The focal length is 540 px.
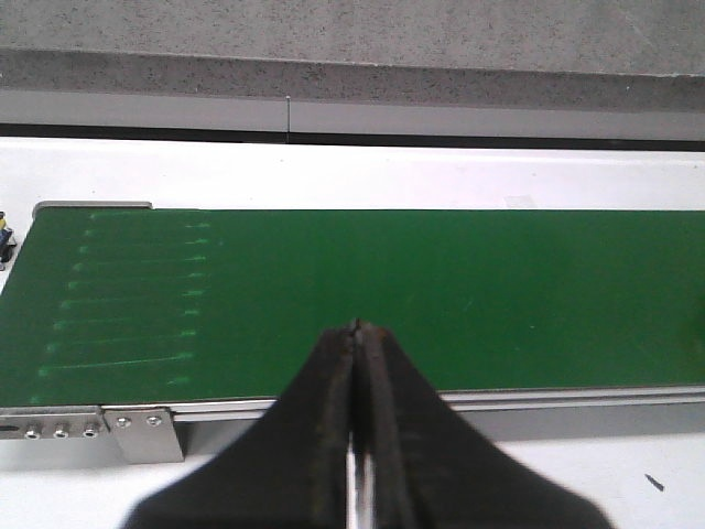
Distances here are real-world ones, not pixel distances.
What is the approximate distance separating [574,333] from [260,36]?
14.72 inches

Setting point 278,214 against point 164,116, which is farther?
point 164,116

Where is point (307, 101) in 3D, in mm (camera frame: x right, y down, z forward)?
(-44, -134, 524)

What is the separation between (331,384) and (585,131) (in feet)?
1.878

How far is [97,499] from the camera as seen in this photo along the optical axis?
0.316 m

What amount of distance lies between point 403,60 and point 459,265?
0.740 ft

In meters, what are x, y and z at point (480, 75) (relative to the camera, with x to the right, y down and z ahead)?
(0.119, -0.154, 0.508)

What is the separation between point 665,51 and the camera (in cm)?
55.7

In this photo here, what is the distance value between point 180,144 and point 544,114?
14.65 inches

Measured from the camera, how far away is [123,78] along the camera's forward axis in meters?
0.487

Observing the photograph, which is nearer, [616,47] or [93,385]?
[93,385]

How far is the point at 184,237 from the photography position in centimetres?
37.1

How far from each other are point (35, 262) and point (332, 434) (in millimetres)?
336

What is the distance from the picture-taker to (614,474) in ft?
1.152

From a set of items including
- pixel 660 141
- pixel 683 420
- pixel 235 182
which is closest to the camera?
pixel 683 420

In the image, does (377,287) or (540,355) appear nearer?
(540,355)

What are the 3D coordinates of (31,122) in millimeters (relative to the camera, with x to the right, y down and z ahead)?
(-313, -114, 530)

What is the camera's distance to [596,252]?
0.390 metres

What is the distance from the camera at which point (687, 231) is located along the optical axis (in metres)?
0.410

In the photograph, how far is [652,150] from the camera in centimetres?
60.7

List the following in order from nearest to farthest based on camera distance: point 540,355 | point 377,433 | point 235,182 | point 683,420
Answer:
point 377,433 → point 540,355 → point 683,420 → point 235,182

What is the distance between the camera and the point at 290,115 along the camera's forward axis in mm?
541

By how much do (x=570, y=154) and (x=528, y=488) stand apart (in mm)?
576
